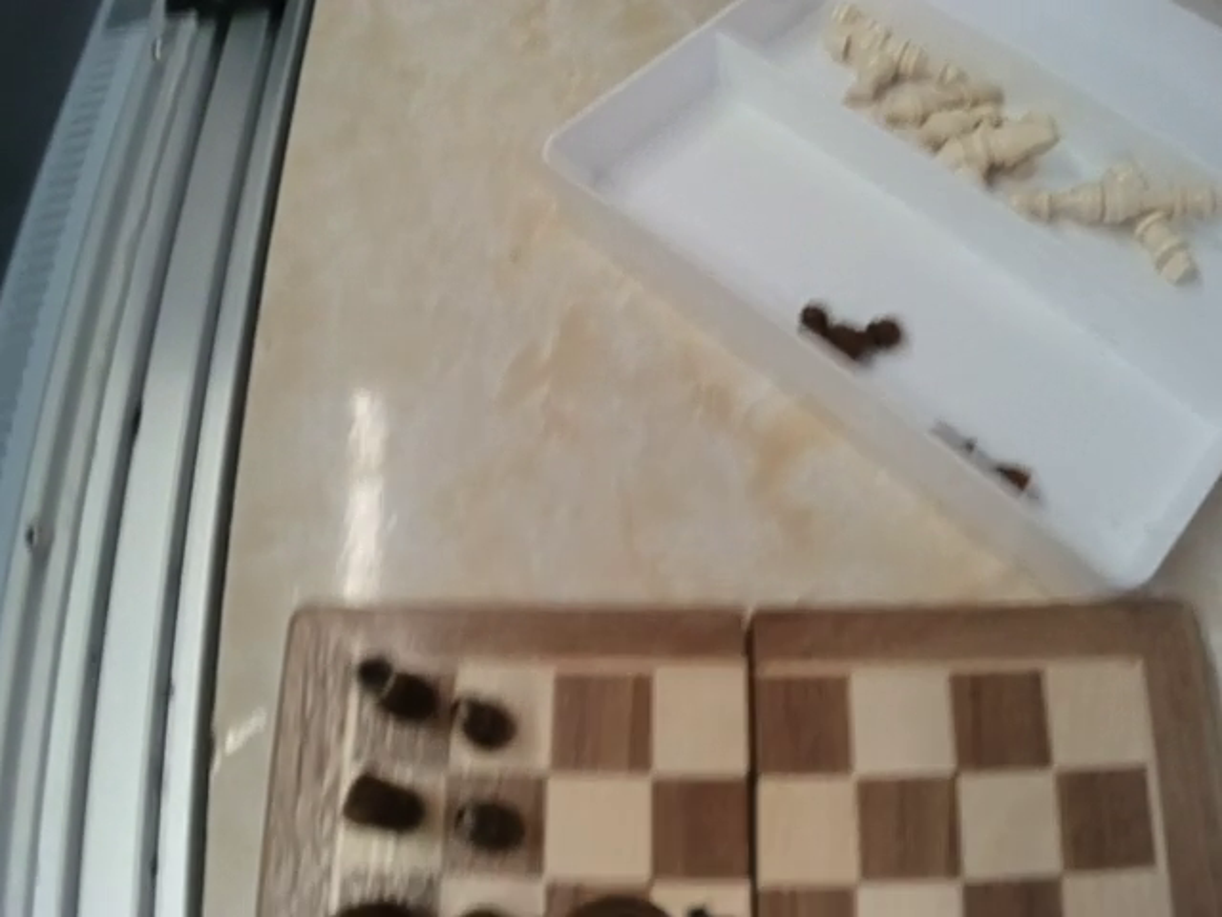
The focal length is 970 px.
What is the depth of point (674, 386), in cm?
35.6
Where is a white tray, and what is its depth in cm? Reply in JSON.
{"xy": [722, 170], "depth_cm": 39.7}
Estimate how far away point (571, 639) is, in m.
0.291
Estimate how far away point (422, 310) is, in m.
0.380
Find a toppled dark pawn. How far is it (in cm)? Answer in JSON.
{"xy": [375, 803], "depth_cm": 25.6}
